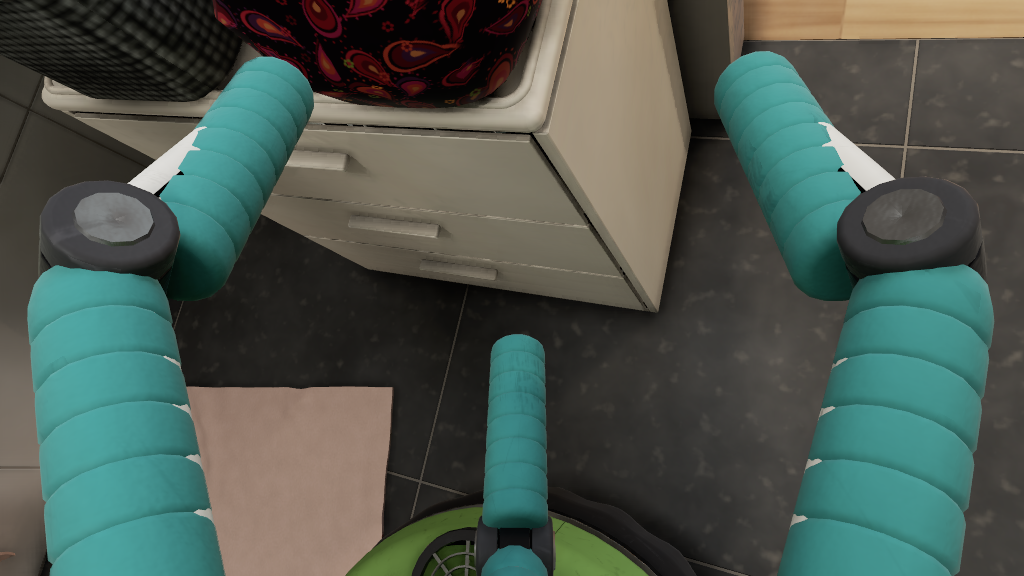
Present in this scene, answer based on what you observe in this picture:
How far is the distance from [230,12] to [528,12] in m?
0.171

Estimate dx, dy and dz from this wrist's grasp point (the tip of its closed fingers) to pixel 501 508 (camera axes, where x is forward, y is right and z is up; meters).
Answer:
(0.003, -0.003, -0.060)

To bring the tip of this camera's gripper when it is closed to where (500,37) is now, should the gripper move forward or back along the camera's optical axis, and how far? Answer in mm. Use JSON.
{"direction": "forward", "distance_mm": 253}

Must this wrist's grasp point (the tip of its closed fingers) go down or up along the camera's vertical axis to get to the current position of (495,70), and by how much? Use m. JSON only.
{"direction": "up", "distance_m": 0.119}

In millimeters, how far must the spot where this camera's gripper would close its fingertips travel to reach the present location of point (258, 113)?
51

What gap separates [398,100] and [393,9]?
8.8 cm

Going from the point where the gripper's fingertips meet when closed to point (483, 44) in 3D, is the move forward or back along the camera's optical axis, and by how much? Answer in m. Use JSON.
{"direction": "forward", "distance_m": 0.246}

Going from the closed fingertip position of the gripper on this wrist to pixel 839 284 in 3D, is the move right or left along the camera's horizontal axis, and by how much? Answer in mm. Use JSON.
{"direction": "right", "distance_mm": 41}

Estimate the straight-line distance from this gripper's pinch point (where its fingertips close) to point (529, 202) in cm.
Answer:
44.5

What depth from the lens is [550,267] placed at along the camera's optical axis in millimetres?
793

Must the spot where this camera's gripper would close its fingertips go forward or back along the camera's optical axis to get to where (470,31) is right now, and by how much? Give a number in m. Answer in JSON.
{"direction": "forward", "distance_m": 0.232}

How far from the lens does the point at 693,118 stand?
99.6cm

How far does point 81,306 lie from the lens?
6.8cm

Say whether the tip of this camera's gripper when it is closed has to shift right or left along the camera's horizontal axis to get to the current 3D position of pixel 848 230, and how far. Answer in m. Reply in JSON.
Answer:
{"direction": "right", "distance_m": 0.038}

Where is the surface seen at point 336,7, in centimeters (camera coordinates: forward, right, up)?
(33.5, -9.1, 14.6)

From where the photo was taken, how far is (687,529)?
0.851m

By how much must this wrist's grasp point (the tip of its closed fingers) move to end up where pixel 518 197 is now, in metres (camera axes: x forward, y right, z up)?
(0.434, 0.005, 0.064)

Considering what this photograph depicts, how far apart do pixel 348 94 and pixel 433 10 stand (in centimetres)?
9.9

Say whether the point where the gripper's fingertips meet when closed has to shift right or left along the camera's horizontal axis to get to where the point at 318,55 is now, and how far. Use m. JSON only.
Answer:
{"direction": "left", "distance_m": 0.112}

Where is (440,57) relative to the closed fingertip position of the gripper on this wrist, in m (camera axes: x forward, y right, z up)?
(0.231, -0.040, 0.114)
